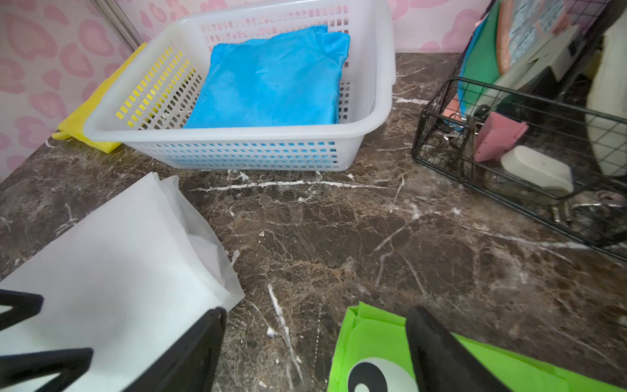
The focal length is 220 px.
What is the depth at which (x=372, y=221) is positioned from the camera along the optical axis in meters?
0.255

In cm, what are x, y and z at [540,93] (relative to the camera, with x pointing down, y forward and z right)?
(-9.8, 22.3, 23.4)

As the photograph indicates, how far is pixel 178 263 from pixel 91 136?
0.575ft

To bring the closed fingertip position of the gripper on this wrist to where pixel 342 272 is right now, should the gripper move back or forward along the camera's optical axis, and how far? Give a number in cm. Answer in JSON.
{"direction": "forward", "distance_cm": 13.9}

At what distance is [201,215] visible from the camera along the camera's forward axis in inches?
10.99

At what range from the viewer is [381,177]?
11.06 inches

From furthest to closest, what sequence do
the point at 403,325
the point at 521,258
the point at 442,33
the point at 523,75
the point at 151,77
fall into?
the point at 442,33 > the point at 151,77 > the point at 523,75 > the point at 521,258 > the point at 403,325

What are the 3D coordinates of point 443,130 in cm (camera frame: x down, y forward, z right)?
(-8.2, 29.4, 17.8)

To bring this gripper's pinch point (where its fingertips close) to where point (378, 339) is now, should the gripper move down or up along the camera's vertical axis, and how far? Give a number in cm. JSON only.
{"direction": "down", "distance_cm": 5.6}

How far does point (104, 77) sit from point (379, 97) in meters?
0.734

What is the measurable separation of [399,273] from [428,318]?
5.76 inches

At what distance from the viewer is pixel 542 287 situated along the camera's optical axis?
0.651 ft

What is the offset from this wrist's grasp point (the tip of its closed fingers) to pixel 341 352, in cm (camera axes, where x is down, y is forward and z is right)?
(6.8, 8.3, 2.4)

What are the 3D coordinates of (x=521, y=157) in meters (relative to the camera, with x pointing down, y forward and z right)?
(-0.034, 0.207, 0.200)

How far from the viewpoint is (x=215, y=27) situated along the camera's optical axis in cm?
37.1

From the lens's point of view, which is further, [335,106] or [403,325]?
[335,106]

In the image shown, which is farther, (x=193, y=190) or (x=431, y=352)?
(x=193, y=190)

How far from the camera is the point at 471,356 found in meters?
0.065

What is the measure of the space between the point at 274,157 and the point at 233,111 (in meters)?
0.114

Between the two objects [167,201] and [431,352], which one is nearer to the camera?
[431,352]

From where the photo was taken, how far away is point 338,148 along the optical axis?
0.749 ft

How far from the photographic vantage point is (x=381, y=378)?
0.164 meters

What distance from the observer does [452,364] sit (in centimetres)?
6.6

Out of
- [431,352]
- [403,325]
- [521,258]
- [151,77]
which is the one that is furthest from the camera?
[151,77]

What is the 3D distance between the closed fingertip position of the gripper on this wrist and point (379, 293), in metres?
0.146

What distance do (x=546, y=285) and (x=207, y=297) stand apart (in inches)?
12.28

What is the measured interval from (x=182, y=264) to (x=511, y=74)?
1.403ft
